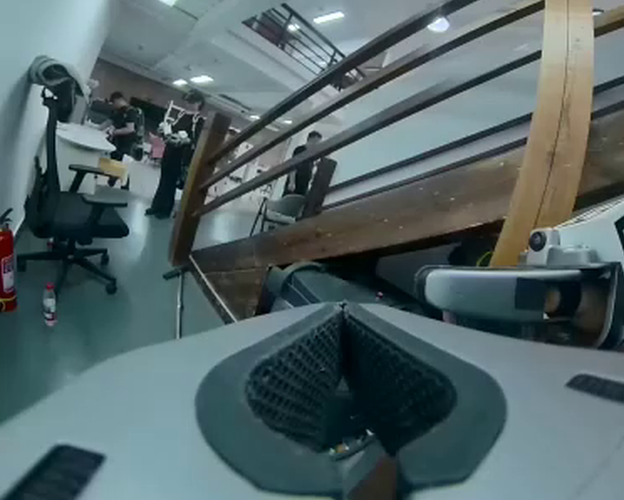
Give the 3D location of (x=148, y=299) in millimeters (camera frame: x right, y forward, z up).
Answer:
(-1087, 1625, -372)

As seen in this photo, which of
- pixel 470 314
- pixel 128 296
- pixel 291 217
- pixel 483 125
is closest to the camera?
pixel 470 314

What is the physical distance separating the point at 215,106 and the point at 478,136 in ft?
18.992

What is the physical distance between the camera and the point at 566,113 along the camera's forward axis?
38.8 centimetres

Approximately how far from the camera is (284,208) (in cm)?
293.3

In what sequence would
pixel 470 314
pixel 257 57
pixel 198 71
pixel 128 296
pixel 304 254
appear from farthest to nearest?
pixel 198 71 → pixel 257 57 → pixel 128 296 → pixel 304 254 → pixel 470 314

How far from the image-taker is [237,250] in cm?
165.9

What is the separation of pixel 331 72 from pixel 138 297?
1.805 m

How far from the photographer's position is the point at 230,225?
11.869 ft

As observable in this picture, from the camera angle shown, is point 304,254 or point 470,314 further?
point 304,254

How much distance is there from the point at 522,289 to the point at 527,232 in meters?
0.551

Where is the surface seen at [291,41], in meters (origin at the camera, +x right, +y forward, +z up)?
(-0.544, 3.999, 4.150)

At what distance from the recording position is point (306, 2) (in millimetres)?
2913

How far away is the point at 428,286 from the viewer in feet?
0.493

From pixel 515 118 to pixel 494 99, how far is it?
30.4 cm

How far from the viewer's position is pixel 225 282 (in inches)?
69.05

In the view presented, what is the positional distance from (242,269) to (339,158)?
195.9 centimetres

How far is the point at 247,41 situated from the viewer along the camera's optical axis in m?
3.108

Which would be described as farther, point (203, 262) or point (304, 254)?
point (203, 262)

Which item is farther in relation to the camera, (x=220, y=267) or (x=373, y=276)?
(x=220, y=267)

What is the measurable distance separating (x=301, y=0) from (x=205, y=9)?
1.734 metres

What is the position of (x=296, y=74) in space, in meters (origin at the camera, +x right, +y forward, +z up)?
(-0.369, 3.911, 3.169)

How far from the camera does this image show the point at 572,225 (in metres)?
0.145
